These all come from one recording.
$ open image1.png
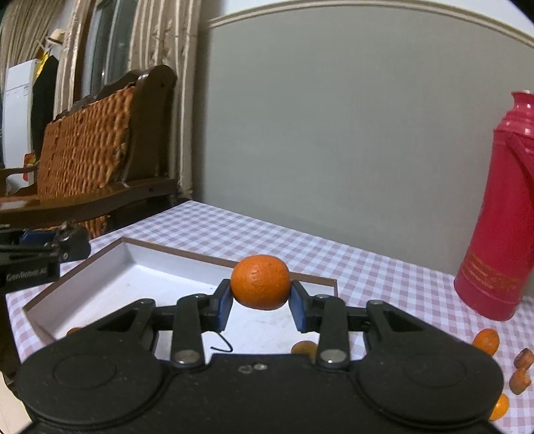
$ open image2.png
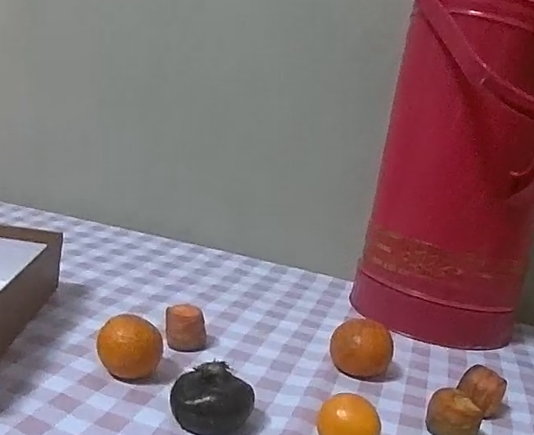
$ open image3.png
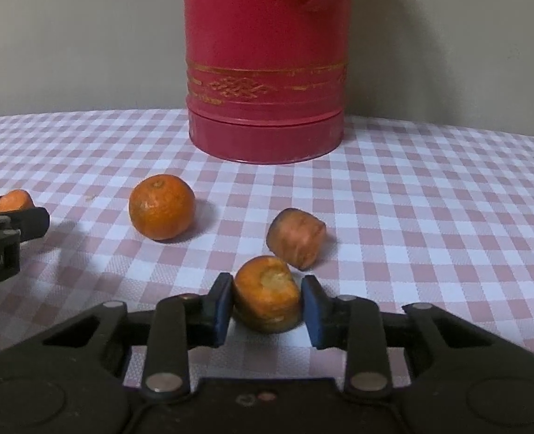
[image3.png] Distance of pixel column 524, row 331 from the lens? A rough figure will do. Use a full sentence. The distance from the camera to pixel column 524, row 331 is 149mm.
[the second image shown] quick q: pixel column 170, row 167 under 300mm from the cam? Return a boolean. False
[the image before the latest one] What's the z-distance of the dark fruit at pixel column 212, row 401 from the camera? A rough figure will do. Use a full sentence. Measured from the camera, the dark fruit at pixel column 212, row 401 is 294mm away.
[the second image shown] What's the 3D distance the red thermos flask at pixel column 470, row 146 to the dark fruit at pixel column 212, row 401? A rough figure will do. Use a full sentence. The Euclidean distance from the red thermos flask at pixel column 470, row 146 to the dark fruit at pixel column 212, row 401 measures 286mm.
